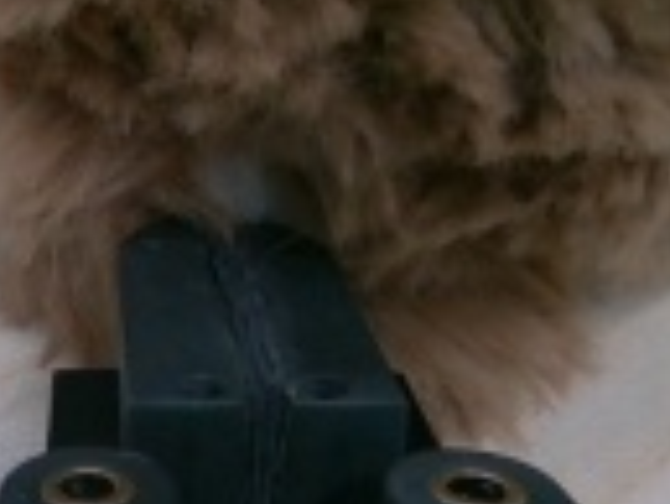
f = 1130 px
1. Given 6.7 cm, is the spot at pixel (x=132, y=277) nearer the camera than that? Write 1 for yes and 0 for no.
0
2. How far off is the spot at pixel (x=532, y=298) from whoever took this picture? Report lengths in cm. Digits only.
10.5
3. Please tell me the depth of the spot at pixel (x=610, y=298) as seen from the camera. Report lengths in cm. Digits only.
13.1
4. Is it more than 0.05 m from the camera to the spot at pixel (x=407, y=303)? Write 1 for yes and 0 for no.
1
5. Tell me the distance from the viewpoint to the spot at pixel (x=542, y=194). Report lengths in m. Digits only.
0.093
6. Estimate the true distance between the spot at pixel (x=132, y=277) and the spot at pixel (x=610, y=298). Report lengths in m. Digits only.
0.062
